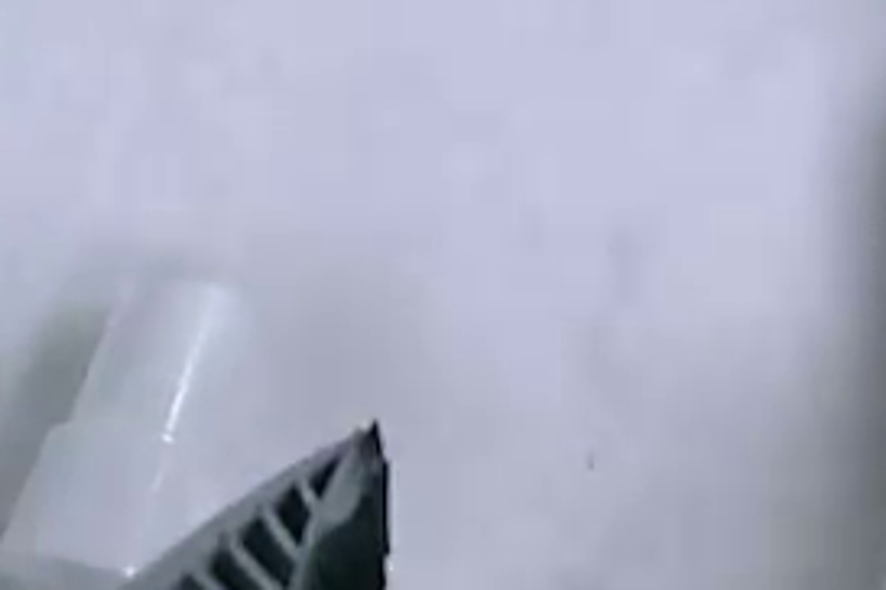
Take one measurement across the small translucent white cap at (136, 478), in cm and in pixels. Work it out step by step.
Actual size ≈ 4.4 cm
Opposite edges: (80, 588), (231, 294)
Size in the image = √((231 − 80)² + (588 − 294)²) = 331 px
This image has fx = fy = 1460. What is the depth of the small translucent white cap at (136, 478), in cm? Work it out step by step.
Depth = focal length × actual size / size in the image = 1460 × 4.4 / 331 = 19.4 cm
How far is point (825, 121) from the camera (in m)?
0.240
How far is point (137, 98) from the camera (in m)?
0.216
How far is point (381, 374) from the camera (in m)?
0.202
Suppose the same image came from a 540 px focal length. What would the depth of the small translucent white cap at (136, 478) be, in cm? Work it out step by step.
Depth = focal length × actual size / size in the image = 540 × 4.4 / 331 = 7.2 cm
